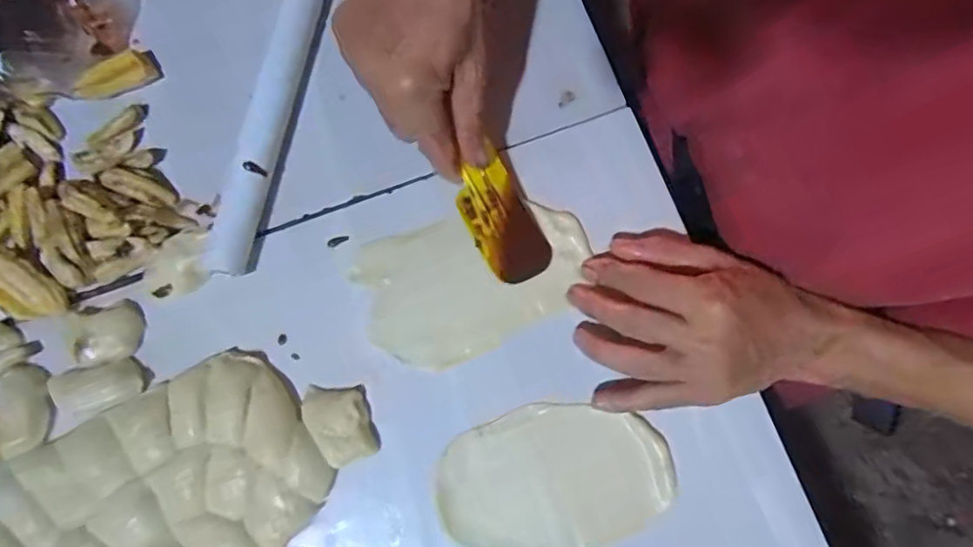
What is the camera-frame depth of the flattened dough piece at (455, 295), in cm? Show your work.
Edges: (366, 325), (593, 251)
Real size across the view ≈ 15.8 cm
Apparent size = √((593 − 366)² + (325 − 251)²) = 239 px
Focal length ≈ 570 px
Distance from the camera = focal length × real size ÷ apparent size = 570 × 15.8 ÷ 239 = 37.7 cm
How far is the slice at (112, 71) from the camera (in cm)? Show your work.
Edges: (72, 93), (158, 61)
Real size across the view ≈ 6.3 cm
Apparent size = √((158 − 72)² + (93 − 61)²) = 92 px
Distance from the camera = focal length × real size ÷ apparent size = 570 × 6.3 ÷ 92 = 39.0 cm
